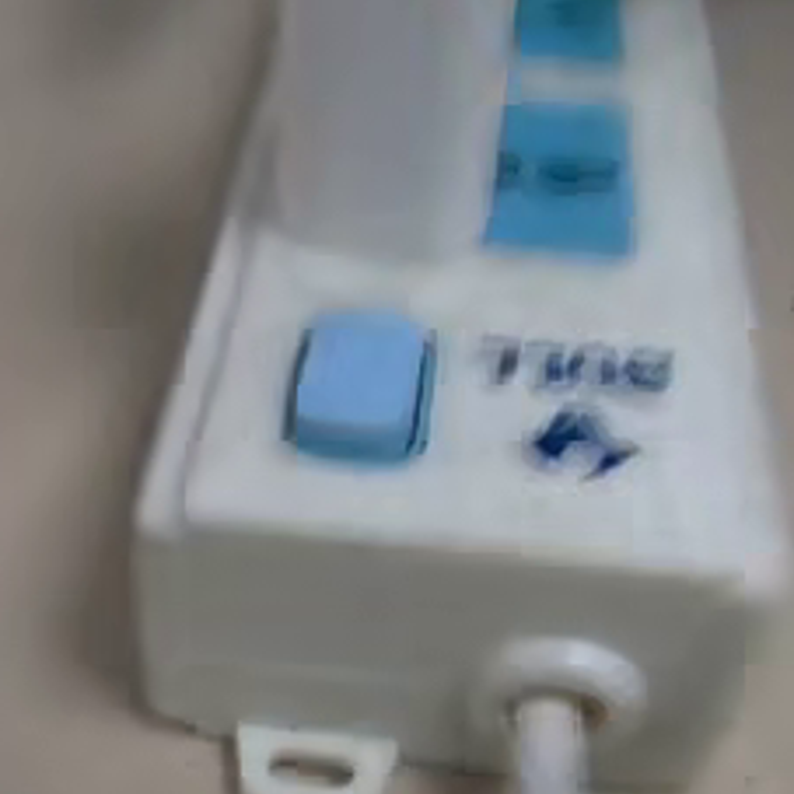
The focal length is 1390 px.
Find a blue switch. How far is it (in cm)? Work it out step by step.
Location: (362, 376)
Opposite edges: (294, 377), (429, 395)
Span in pixels = √((429 - 294)² + (395 - 377)²) = 136 px
True span ≈ 1.2 cm
Distance = focal length × true span / span in pixels = 1390 × 1.2 / 136 = 12.3 cm
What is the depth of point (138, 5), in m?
0.237
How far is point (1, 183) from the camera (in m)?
0.199
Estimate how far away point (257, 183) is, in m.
0.151
